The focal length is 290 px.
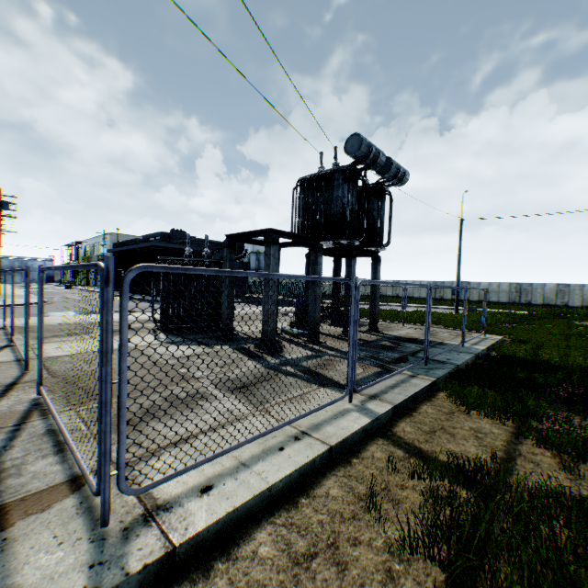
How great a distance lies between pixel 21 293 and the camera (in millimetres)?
30562

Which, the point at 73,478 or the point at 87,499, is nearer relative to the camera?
the point at 87,499

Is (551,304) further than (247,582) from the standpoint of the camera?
Yes

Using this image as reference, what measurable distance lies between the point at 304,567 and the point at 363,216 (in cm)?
1133

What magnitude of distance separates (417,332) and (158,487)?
43.3ft

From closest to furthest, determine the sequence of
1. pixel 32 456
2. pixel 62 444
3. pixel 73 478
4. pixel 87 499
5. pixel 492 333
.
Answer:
pixel 87 499
pixel 73 478
pixel 32 456
pixel 62 444
pixel 492 333

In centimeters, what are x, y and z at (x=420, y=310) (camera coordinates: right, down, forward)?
(1028, 138, 2392)

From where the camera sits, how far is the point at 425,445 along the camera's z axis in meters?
4.21

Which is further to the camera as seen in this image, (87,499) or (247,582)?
(87,499)

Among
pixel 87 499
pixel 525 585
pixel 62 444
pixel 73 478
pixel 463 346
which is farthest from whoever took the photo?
pixel 463 346

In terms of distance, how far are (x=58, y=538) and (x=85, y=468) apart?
2.08 feet

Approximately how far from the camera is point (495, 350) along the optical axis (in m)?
10.5

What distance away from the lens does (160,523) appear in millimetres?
2477

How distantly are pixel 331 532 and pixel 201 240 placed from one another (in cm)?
3595

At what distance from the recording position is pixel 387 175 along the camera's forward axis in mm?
12352

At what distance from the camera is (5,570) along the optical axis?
204 cm

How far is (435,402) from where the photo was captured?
5789mm

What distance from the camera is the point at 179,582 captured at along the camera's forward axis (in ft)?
7.13

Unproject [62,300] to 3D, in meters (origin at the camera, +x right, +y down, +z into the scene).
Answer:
(-20.39, 0.61, 25.94)

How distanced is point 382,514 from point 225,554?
1392 mm

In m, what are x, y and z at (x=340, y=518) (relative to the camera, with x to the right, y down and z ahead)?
(0.45, 2.16, 2.82)

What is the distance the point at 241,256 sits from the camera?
41.0 feet

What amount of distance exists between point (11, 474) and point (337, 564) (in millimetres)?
3321
